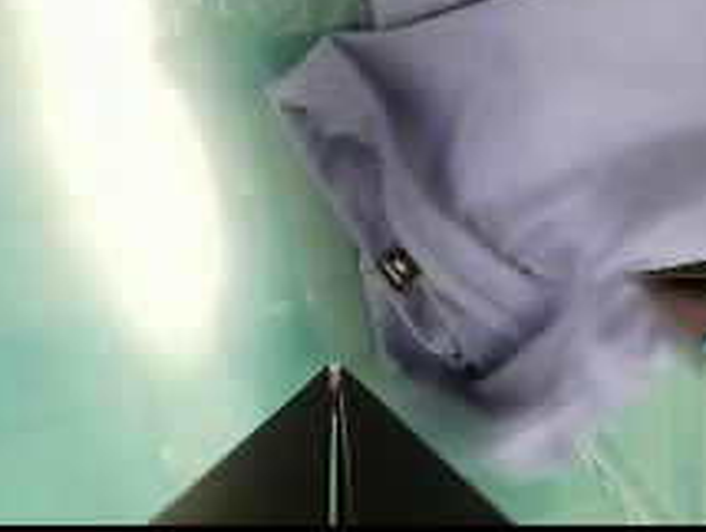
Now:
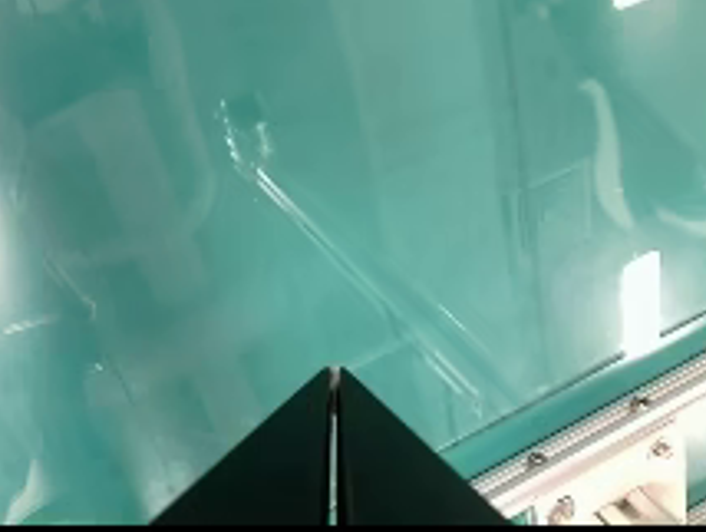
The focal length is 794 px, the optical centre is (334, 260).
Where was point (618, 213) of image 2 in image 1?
out of view
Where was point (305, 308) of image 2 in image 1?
[584, 503]
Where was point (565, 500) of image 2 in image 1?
out of view
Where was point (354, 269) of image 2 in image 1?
[627, 482]
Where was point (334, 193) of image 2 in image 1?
[626, 429]
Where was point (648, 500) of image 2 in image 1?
out of view
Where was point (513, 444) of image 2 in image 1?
out of view
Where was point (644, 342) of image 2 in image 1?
out of view
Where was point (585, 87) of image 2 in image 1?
out of view
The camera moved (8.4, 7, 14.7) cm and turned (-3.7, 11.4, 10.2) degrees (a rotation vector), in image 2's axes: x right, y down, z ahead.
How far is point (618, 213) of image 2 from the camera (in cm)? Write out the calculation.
In image 1: out of view, so can't triangulate
Depth ≈ 38.7 cm
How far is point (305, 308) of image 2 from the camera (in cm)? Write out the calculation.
In image 1: (584, 503)
Lens distortion: small
With the camera's turn undone = (584, 503) rotated by (3.7, -11.4, -10.2) degrees = (449, 407)
Disparity in x = 449 − 305 = 144 px
Pixels from centre = 449 − 334 = 115 px
Depth = (focal length × move right − pixels from centre × move ahead) ÷ disparity = (794 × 8.4 − 115 × 14.7) ÷ 144 = (6669.6 − 1690.5) ÷ 144 = 4979.1 ÷ 144 = 34.6 cm
